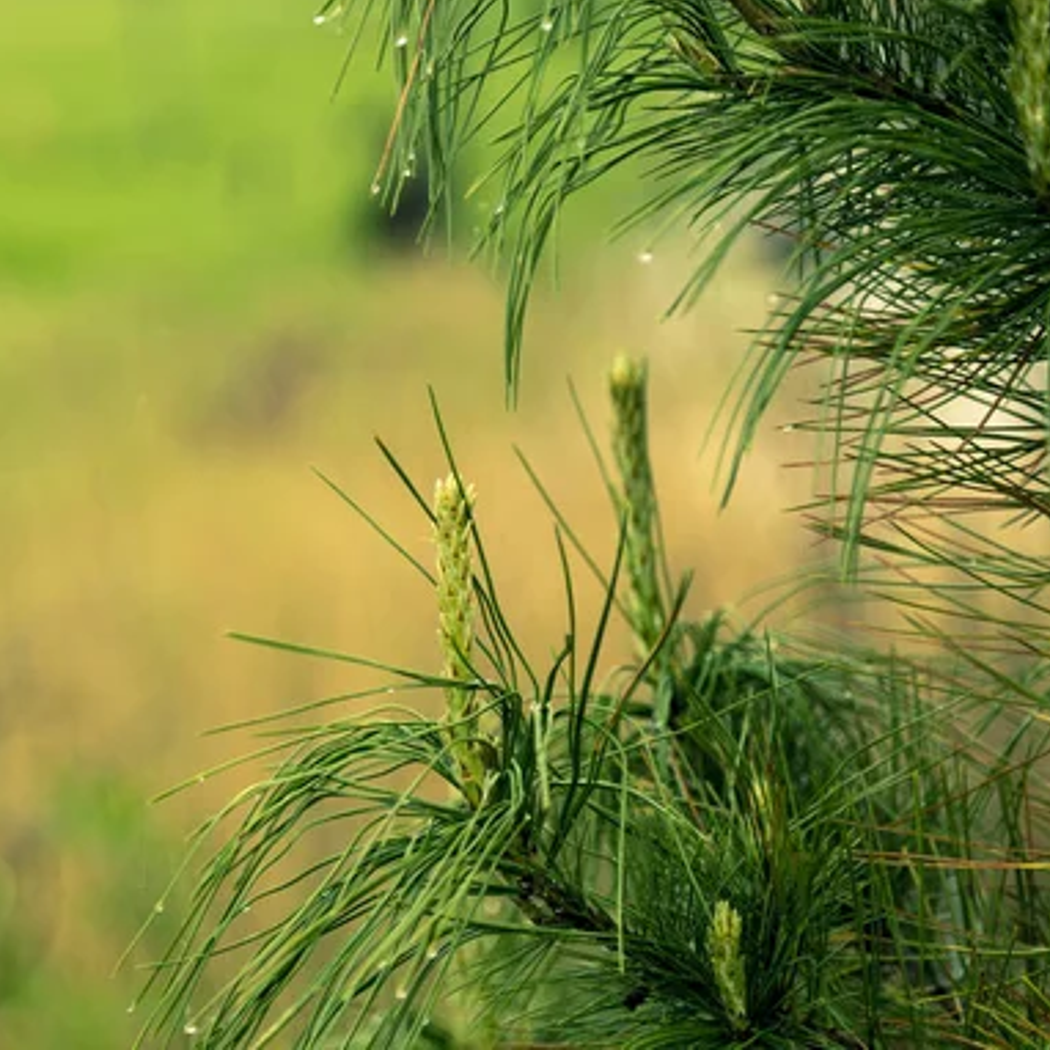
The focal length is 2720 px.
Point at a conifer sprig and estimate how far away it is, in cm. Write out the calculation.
Position in the image: (460, 628)
Opposite edges: (452, 474), (471, 803)
Apparent size = sqrt((471 - 452)**2 + (803 - 474)**2) = 330 px
Physical size ~ 11.8 cm
Distance = focal length * physical size / apparent size = 2720 * 11.8 / 330 = 97.3 cm
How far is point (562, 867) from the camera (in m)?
1.067
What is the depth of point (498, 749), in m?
1.041
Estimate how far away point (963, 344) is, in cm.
108.7
